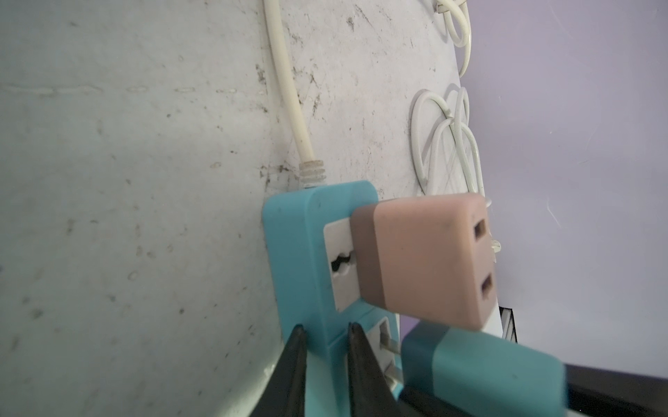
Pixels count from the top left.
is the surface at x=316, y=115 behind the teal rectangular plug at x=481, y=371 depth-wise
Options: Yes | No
Yes
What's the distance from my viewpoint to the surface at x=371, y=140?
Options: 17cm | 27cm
17cm
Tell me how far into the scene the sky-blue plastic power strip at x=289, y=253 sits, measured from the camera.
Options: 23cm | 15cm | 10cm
10cm
